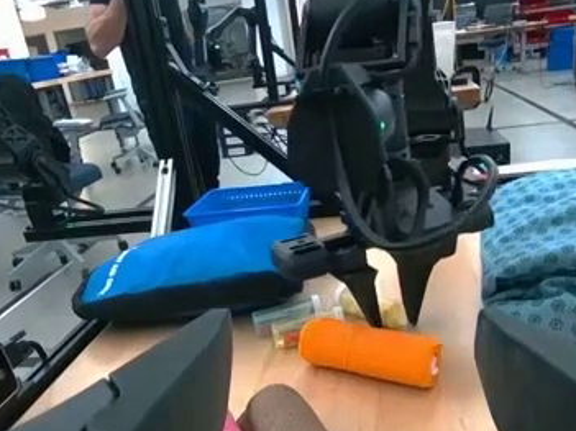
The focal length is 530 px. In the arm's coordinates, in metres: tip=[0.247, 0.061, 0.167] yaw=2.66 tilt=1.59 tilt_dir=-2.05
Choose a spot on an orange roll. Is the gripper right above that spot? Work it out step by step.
Orange roll: at (391, 354)
Where the gripper would land: below the picture
Offset right in the picture: about 0.023 m
Offset up in the picture: about 0.235 m
Picture right, in the arm's axes = (cos(yaw), sin(yaw)) = (cos(2.66), sin(2.66)) = (-0.886, 0.463)
Picture up, in the arm's axes = (-sin(yaw), cos(yaw)) = (-0.463, -0.886)
Move = offset right * picture right + offset up * picture up = 0.023 * (-0.886, 0.463) + 0.235 * (-0.463, -0.886) = (-0.129, -0.198) m
New position = tip + move = (0.247, 0.061) + (-0.129, -0.198) = (0.118, -0.137) m
Distance to move = sqrt((-0.129)^2 + (-0.198)^2) = 0.236 m
Lined up (within 0.02 m)? 0.236 >= 0.02, so no
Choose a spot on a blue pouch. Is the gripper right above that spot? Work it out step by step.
Blue pouch: at (199, 269)
Where the gripper would land: below the picture
Offset right in the picture: about -0.138 m
Offset up in the picture: about 0.372 m
Picture right, in the arm's axes = (cos(yaw), sin(yaw)) = (cos(2.66), sin(2.66)) = (-0.886, 0.463)
Picture up, in the arm's axes = (-sin(yaw), cos(yaw)) = (-0.463, -0.886)
Move = offset right * picture right + offset up * picture up = -0.138 * (-0.886, 0.463) + 0.372 * (-0.463, -0.886) = (-0.050, -0.393) m
New position = tip + move = (0.247, 0.061) + (-0.050, -0.393) = (0.197, -0.332) m
Distance to move = sqrt((-0.050)^2 + (-0.393)^2) = 0.396 m
Lined up (within 0.02 m)? 0.396 >= 0.02, so no
